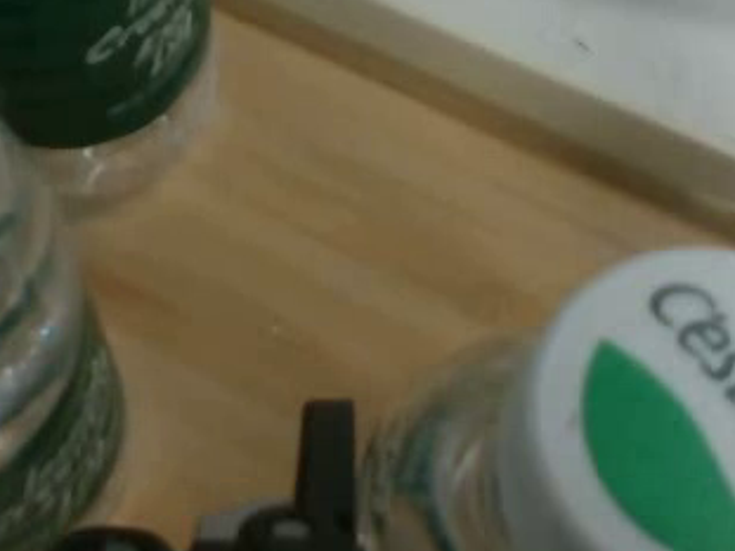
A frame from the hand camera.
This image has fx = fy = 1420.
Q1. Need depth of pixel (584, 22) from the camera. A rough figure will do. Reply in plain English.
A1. About 35 cm from the camera.

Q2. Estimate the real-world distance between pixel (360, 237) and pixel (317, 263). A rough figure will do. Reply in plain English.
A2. Somewhere around 1 cm.

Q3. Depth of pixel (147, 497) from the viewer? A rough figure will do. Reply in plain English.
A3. Around 30 cm.

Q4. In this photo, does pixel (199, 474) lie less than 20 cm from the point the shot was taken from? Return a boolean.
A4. false

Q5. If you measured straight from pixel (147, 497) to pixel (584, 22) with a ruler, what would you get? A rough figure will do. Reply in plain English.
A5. Around 15 cm.

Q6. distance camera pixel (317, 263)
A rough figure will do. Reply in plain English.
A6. I'd say 32 cm.

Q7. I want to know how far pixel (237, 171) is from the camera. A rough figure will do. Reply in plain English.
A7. Roughly 32 cm from the viewpoint.

